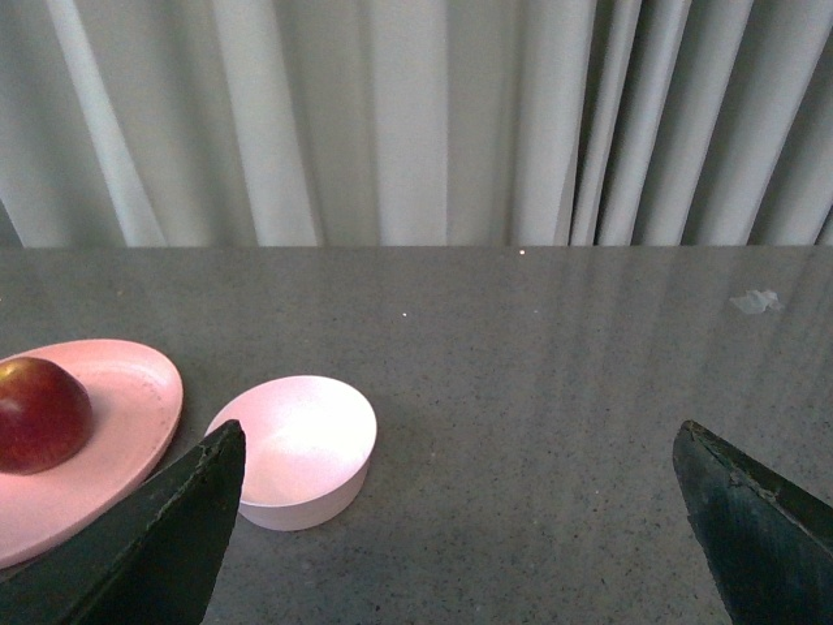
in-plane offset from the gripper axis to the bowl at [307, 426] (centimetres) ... 10 left; 22 down
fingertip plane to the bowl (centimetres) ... 25
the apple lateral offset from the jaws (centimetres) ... 28 left
